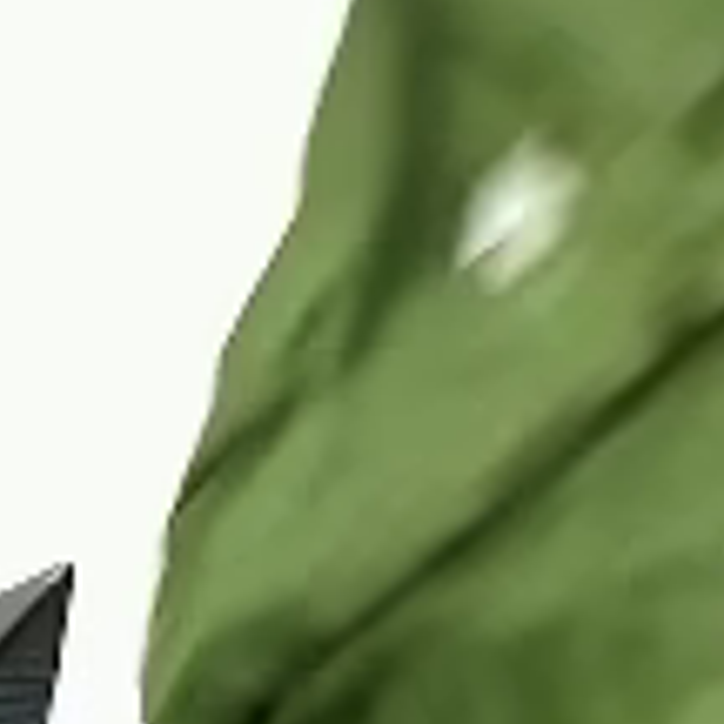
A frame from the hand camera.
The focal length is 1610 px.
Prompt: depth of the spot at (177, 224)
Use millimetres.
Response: 278 millimetres.

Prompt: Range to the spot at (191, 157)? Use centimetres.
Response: Maybe 27.4 centimetres.

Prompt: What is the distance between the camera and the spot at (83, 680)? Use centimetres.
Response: 30.4 centimetres.

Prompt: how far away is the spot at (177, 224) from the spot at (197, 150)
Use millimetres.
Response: Looks like 13 millimetres.

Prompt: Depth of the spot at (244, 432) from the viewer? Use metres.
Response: Roughly 0.289 metres from the viewpoint.

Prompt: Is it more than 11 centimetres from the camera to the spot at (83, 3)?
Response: yes

